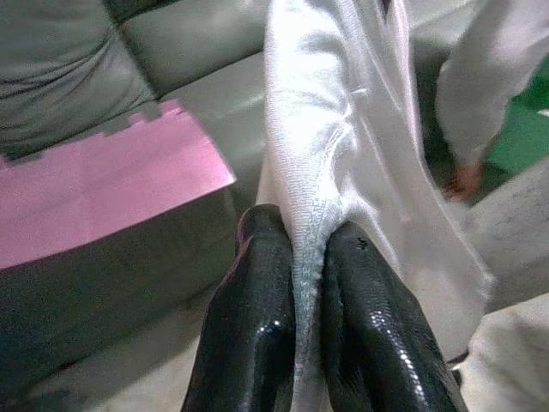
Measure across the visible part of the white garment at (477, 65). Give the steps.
Real size ≈ 17.3 cm
Endpoints: (453, 50), (519, 92)
Size in the image = sqrt((519 - 453)^2 + (92 - 50)^2) = 78 px
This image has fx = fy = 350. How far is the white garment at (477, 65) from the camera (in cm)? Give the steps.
Distance from the camera = focal length * real size / size in the image = 350 * 17.3 / 78 = 77.6 cm
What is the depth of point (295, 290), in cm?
6.9
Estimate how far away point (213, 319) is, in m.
0.060
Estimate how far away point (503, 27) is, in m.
0.683
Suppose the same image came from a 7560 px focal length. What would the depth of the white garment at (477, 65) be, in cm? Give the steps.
Distance from the camera = focal length * real size / size in the image = 7560 * 17.3 / 78 = 1676.8 cm
